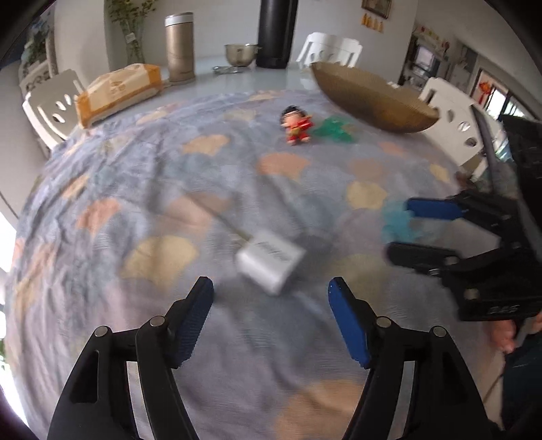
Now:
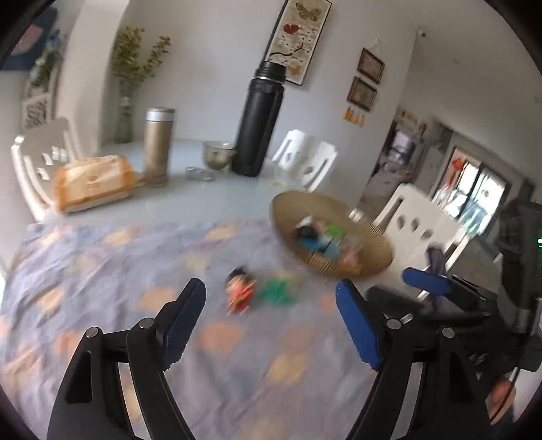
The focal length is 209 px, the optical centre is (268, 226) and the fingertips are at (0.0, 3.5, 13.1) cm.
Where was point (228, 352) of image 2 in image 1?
[297, 177]
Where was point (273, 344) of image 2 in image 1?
[343, 173]
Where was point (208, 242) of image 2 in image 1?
[253, 101]
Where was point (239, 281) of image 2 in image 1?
[294, 114]
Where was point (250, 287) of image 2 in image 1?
[307, 119]
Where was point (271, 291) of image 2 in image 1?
[329, 128]
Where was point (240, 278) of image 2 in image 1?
[295, 113]
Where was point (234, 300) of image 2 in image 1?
[292, 129]
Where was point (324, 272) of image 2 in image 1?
[376, 125]
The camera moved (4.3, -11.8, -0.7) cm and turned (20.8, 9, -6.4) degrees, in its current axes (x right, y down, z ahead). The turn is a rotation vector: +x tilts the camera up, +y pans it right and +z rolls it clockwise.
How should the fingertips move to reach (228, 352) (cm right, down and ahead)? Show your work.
In image 1: (297, 177)
Lens distortion: too large to triangulate
Depth by eye ≈ 20.4 cm
Right of the camera ≈ -4.5 cm
Down from the camera ≈ 14.4 cm
Offset = (right, down, depth) - fingertips = (-4.5, 14.4, 20.4) - (0.0, 3.5, 13.1) = (-4.5, 10.9, 7.3) cm
Would closing now pinch that exact spot? no
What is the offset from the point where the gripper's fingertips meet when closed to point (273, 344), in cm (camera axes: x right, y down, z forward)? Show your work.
In image 1: (343, 173)
Lens distortion: too large to triangulate
Depth by eye ≈ 22.8 cm
Right of the camera ≈ 0.7 cm
Down from the camera ≈ 14.5 cm
Offset = (right, down, depth) - fingertips = (0.7, 14.5, 22.8) - (0.0, 3.5, 13.1) = (0.7, 11.0, 9.7) cm
Would closing now pinch that exact spot? no
